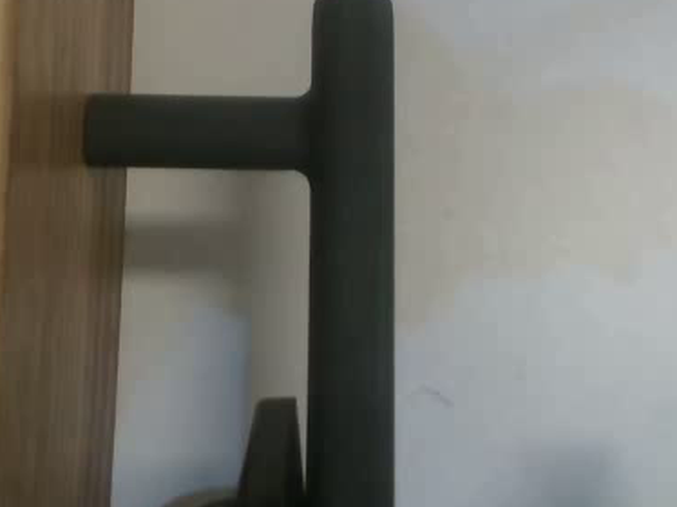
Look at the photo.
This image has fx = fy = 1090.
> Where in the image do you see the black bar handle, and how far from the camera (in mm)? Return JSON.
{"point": [350, 270], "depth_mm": 162}
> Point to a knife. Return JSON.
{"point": null}
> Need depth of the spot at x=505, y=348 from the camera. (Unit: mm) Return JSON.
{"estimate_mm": 262}
